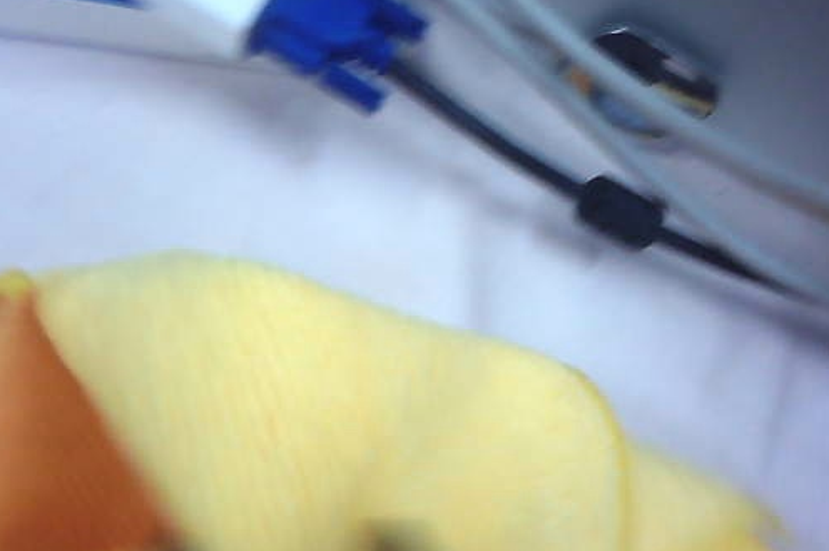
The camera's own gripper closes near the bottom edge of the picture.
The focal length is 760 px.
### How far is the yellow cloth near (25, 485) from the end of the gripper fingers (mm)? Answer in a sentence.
Right now, the yellow cloth near (25, 485) is 61 millimetres from the gripper tips.

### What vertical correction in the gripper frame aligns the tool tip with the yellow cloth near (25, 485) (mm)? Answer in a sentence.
In the gripper frame, the vertical correction needed to align with the yellow cloth near (25, 485) is 23 millimetres down.

